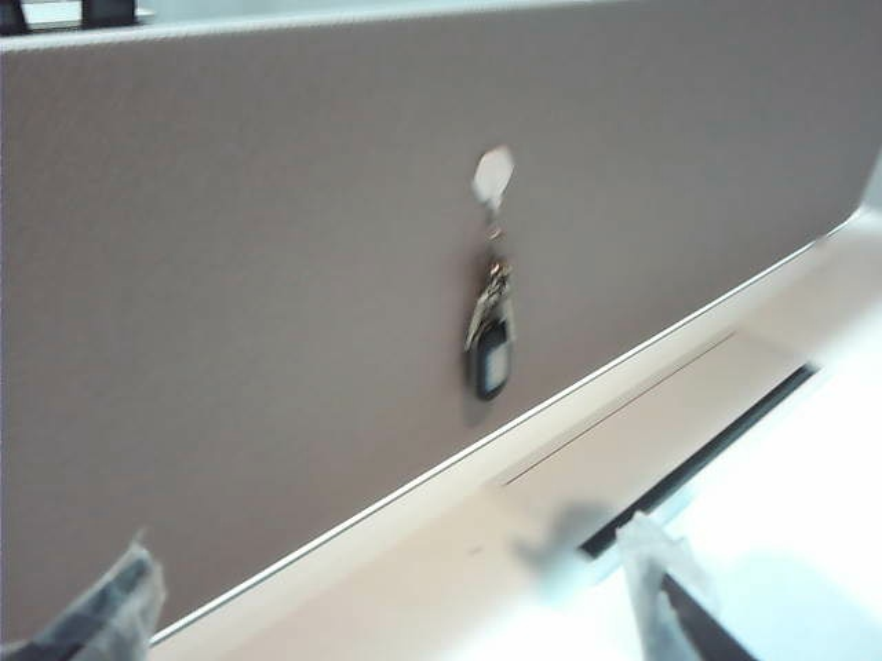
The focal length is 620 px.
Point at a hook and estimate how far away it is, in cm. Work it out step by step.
Location: (494, 171)
Opposite edges: (481, 203), (504, 146)
Apparent size = sqrt((504 - 481)^2 + (203 - 146)^2) = 61 px
Physical size: about 3.6 cm
Depth = focal length * physical size / apparent size = 620 * 3.6 / 61 = 36.6 cm
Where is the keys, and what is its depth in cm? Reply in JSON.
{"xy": [488, 347], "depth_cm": 45.8}
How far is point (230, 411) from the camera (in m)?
0.340
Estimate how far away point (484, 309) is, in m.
0.439
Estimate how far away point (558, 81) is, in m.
0.392
